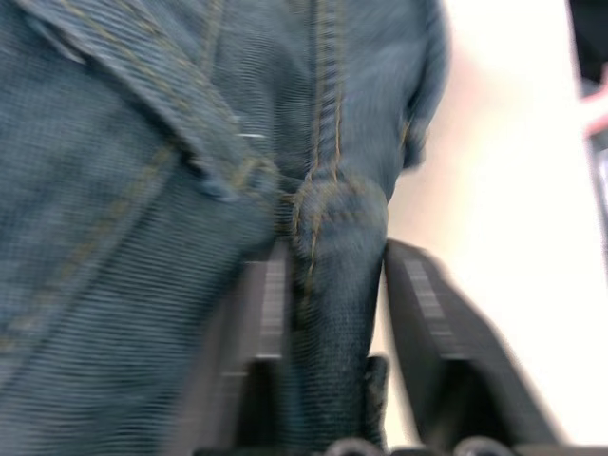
distance camera the spot at (247, 16)

Approximately 11.8 centimeters

distance camera the spot at (149, 313)

Approximately 7.5 centimeters

distance camera the spot at (81, 182)

Approximately 7.3 centimeters

distance camera the spot at (135, 102)

Approximately 8.0 centimeters

distance camera the spot at (470, 227)

Approximately 14.7 centimeters

distance camera the spot at (145, 95)

Approximately 8.0 centimeters

